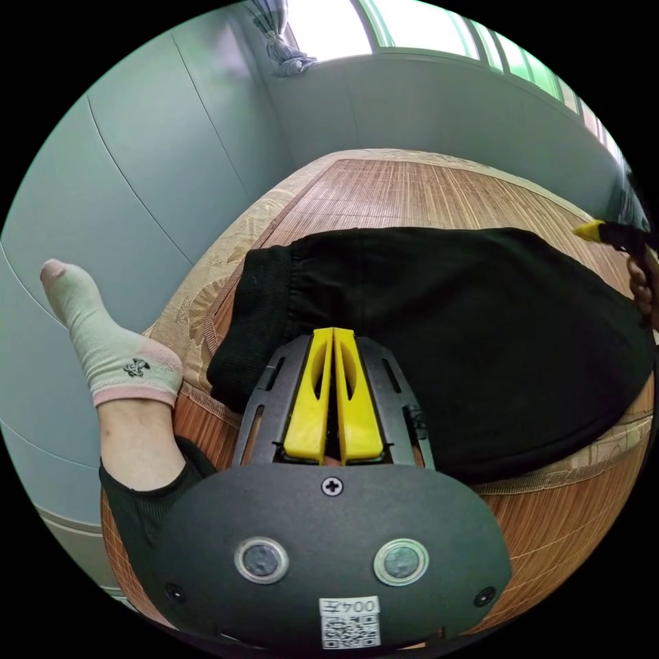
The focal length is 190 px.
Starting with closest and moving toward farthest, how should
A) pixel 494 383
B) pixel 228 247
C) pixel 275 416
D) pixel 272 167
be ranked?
pixel 275 416 → pixel 494 383 → pixel 228 247 → pixel 272 167

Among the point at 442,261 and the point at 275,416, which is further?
the point at 442,261

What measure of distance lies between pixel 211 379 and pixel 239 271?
0.623ft

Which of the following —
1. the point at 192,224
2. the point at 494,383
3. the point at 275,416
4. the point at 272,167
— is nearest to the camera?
the point at 275,416

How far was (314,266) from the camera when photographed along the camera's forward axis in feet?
0.681

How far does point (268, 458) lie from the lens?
2.25 inches

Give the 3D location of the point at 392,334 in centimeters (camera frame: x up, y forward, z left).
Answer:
(0.1, 17.4, -5.7)

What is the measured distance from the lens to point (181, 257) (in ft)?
2.680

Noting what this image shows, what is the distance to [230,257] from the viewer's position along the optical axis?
0.976 feet

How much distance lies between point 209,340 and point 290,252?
15.4 centimetres

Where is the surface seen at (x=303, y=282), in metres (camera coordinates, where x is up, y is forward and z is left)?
(0.056, 0.197, 0.029)

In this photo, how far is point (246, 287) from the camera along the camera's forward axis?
19.1 centimetres

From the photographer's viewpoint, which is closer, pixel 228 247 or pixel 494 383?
pixel 494 383

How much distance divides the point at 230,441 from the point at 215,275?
0.253 m

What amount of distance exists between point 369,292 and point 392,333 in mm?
50

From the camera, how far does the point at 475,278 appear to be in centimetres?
18.0

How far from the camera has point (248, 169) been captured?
1.000 metres

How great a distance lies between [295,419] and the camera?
71mm

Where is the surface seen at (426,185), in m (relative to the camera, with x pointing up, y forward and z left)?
(0.389, 0.375, -0.248)

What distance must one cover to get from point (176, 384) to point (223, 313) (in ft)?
0.400

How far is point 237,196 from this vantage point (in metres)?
1.022

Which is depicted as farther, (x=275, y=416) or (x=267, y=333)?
(x=267, y=333)

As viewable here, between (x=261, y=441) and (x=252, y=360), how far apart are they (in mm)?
105
